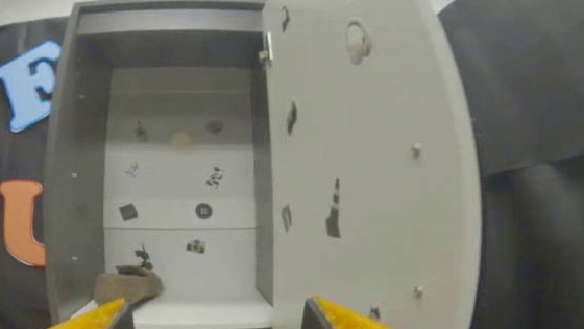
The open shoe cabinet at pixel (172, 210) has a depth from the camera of 714 mm.
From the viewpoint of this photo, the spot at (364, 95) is 260 mm away.
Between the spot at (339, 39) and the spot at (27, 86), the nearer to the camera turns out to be the spot at (339, 39).
